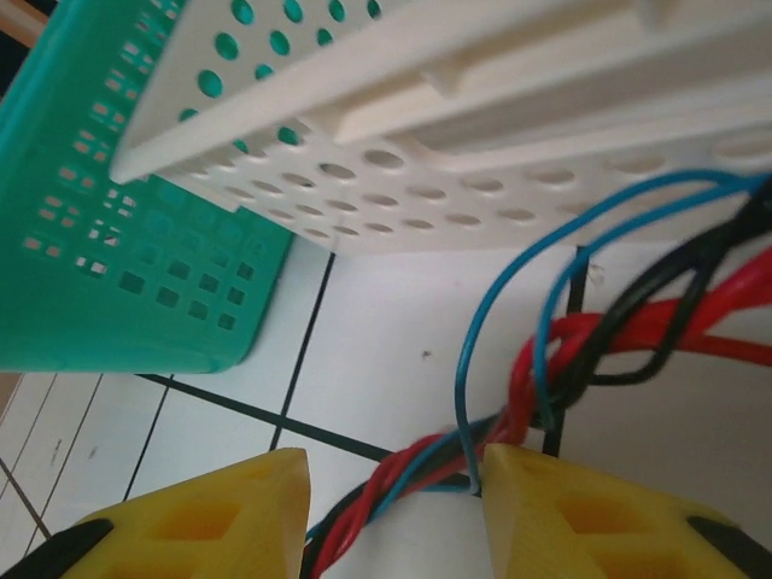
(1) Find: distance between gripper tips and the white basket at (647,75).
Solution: I estimate 7.7 centimeters.
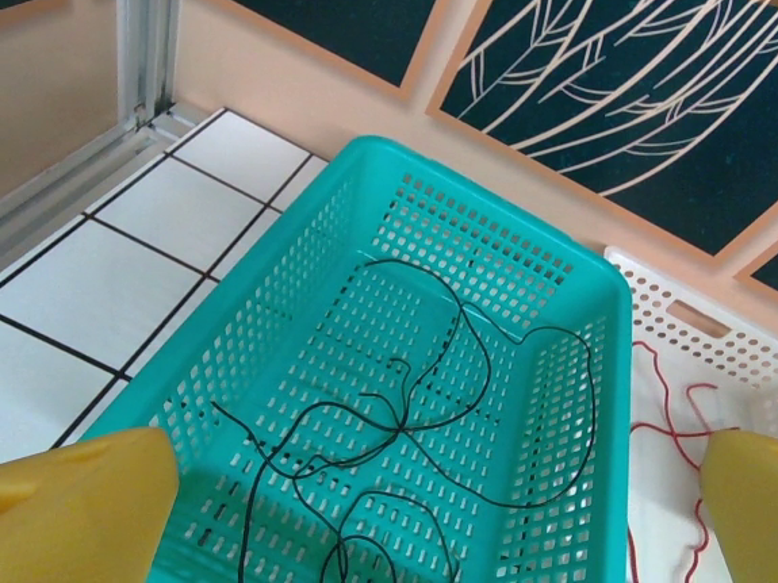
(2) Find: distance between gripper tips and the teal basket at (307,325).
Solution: I estimate 34.1 centimeters.
